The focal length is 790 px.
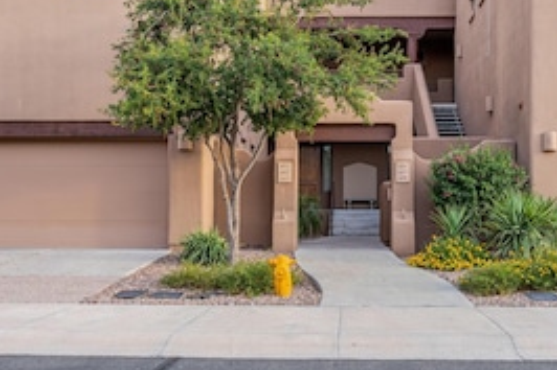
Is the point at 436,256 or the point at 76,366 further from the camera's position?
the point at 436,256

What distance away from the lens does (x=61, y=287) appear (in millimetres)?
11767

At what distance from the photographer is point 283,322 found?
8.94 metres

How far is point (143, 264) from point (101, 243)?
2988mm

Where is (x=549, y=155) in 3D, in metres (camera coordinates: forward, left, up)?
(15.91, -5.52, 0.59)

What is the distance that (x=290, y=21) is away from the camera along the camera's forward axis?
40.1 ft

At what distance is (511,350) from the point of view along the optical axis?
7675mm

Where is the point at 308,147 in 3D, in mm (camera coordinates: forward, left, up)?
(27189, -1064, 1269)

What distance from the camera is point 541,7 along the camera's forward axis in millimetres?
16132

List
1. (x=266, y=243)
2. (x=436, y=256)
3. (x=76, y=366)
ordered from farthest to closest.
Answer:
1. (x=266, y=243)
2. (x=436, y=256)
3. (x=76, y=366)

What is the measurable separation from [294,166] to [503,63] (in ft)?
19.9

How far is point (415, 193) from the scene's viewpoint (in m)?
16.5

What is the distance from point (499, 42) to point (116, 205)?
32.4 ft

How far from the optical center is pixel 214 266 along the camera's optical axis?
41.2 ft

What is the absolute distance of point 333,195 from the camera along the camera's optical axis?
2977cm

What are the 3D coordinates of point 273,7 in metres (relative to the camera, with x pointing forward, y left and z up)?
(12.57, 0.07, 2.77)

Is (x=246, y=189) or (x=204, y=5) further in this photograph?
(x=246, y=189)

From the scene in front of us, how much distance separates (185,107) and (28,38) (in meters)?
6.71

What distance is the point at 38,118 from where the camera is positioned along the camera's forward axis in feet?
55.1

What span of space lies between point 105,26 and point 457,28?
45.8 feet

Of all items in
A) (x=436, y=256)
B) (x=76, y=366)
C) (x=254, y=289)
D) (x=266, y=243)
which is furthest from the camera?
(x=266, y=243)

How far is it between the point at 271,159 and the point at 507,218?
18.5ft

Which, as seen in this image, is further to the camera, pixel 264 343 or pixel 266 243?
pixel 266 243
